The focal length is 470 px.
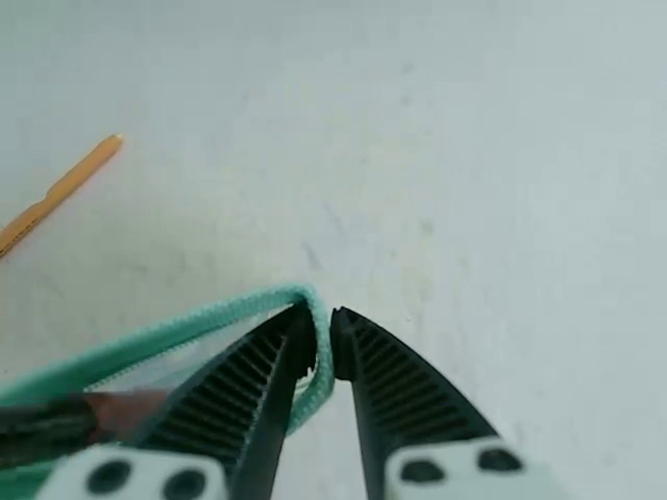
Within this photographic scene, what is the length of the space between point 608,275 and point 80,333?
1.120 feet

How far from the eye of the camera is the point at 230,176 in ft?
1.037

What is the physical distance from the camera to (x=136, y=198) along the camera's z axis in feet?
1.031

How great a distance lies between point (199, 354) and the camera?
0.251 metres

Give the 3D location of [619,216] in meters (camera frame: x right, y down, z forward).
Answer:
(0.182, -0.023, 0.312)

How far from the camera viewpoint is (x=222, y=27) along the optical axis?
1.090ft

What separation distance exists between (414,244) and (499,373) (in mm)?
98

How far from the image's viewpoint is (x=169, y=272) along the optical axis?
30.7 centimetres

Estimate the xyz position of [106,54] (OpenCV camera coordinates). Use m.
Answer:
(-0.166, -0.137, 0.330)

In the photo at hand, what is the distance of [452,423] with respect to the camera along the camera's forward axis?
8.8cm

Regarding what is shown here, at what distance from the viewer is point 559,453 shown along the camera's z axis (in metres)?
0.292

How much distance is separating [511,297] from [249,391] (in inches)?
9.51

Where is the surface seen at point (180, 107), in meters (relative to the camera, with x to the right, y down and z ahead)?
(-0.112, -0.098, 0.324)

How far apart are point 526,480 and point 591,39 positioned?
0.346 meters

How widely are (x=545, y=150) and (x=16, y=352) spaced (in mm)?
370

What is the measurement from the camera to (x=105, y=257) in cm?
30.8

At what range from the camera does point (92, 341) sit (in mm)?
300

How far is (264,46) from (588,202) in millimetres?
245

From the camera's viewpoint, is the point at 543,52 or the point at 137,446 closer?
the point at 137,446
